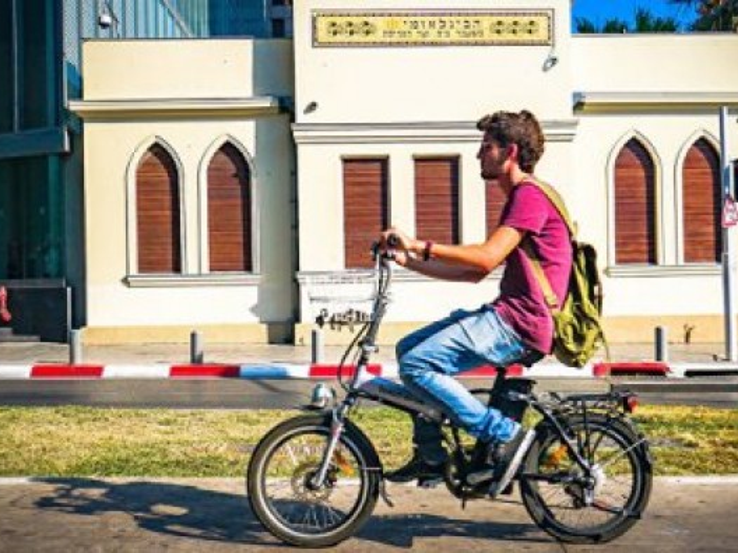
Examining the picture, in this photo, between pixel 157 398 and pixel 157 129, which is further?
pixel 157 129

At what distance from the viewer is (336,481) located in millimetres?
4947

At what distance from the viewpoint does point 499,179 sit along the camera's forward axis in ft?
16.6

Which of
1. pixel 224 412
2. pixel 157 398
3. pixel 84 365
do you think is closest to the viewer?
pixel 224 412

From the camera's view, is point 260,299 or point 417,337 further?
point 260,299

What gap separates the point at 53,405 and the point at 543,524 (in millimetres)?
7329

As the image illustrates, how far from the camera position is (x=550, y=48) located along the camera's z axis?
20467 mm

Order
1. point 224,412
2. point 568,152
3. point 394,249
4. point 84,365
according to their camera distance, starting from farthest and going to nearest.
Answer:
point 568,152 > point 84,365 > point 224,412 > point 394,249

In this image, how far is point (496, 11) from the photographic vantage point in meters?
20.4

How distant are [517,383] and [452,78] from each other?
52.4 ft

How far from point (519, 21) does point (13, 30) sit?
11.3 m

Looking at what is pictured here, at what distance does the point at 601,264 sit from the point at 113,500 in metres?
16.5

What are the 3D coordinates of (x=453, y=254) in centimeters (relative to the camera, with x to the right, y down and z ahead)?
(38, -10, 467)

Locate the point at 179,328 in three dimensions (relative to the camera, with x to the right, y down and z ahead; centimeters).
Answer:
(-374, 104, 2065)

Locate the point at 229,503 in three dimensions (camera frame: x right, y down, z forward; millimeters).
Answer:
(-781, 1276, 5867)

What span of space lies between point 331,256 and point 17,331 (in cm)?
693

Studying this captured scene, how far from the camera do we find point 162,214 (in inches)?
826

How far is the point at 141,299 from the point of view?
20746 millimetres

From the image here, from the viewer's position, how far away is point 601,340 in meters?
5.03

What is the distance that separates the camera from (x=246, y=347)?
777 inches

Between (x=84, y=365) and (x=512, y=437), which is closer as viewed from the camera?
(x=512, y=437)

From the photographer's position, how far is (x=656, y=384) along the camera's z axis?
9.94 metres

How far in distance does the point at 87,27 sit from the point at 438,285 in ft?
32.8
